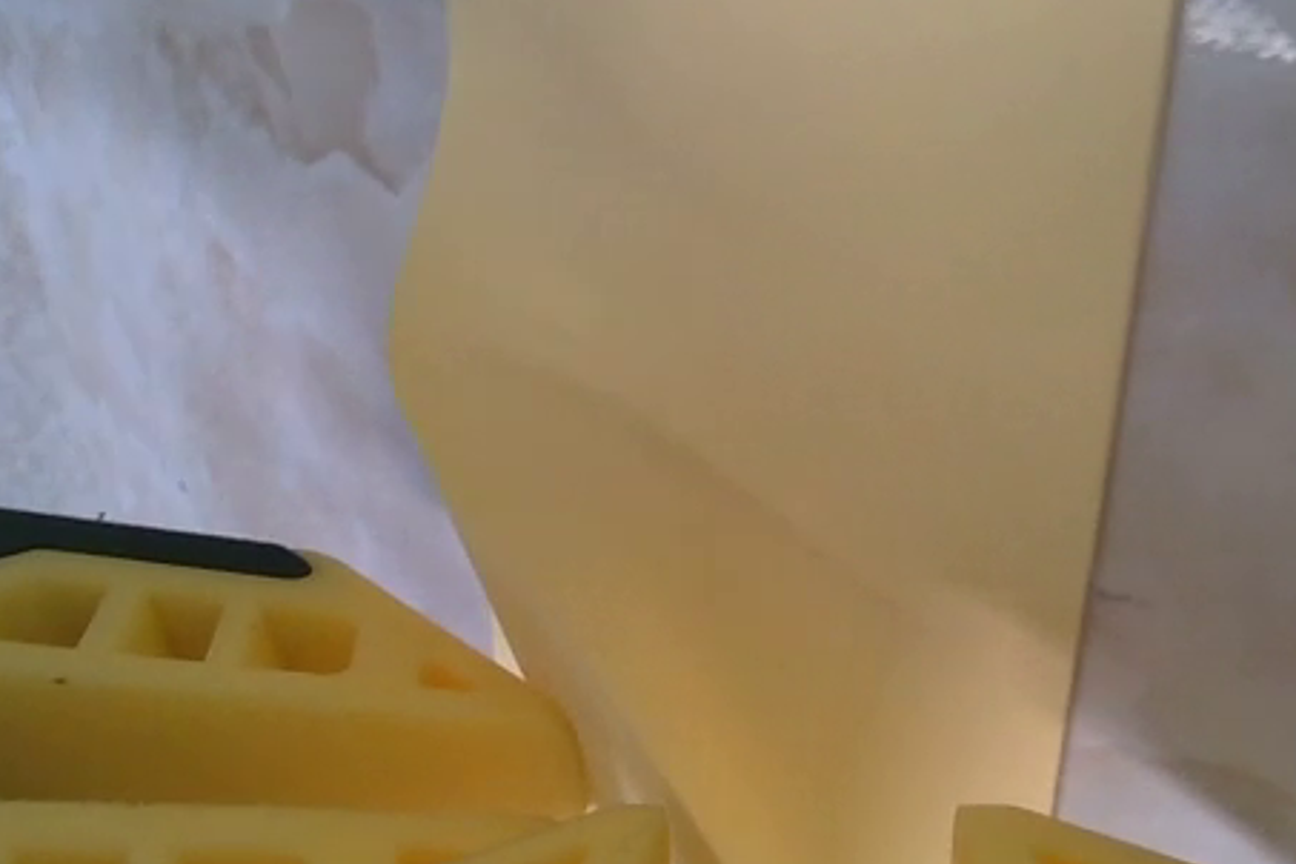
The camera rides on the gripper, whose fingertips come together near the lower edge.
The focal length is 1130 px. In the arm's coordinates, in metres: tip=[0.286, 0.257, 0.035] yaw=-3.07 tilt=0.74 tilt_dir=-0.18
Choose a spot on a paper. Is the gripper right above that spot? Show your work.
Paper: pixel (808, 164)
Spot straight below the gripper: (985, 733)
Offset right in the picture: about -0.021 m
Offset up in the picture: about 0.055 m
Picture right, in the arm's axes = (cos(yaw), sin(yaw)) = (cos(-3.07), sin(-3.07)) = (-0.997, -0.072)
Picture up, in the arm's axes = (-sin(yaw), cos(yaw)) = (0.072, -0.997)
Move = offset right * picture right + offset up * picture up = -0.021 * (-0.997, -0.072) + 0.055 * (0.072, -0.997) = (0.025, -0.053) m
Target = tip + move = (0.286, 0.257) + (0.025, -0.053) = (0.311, 0.204) m
Distance to move = sqrt(0.025^2 + (-0.053)^2) = 0.059 m
Lined up (within 0.02 m)? 0.059 >= 0.02, so no
